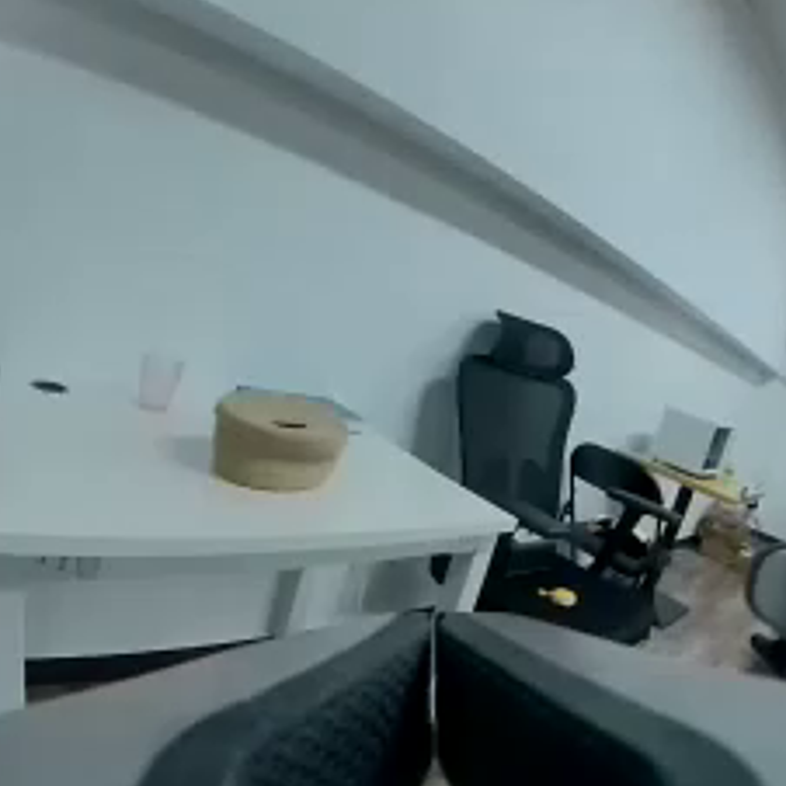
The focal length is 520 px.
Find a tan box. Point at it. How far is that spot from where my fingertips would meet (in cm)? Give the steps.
Where the fingertips would meet: at (460, 588), depth: about 11.0 cm
Tan box: at (279, 439), depth: about 72.4 cm
Forward = object depth - fingertip depth = 72.4 - 11.0 = 61.4 cm
Right of the fingertips: about -21.4 cm
Down from the fingertips: about 7.8 cm
Straight-line distance = sqrt(forward^2 + right^2 + down^2) = sqrt(61.4^2 + (-21.4)^2 + 7.8^2) = 65.5 cm
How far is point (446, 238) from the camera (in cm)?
148.6
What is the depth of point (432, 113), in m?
1.158
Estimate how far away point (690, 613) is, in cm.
253.5
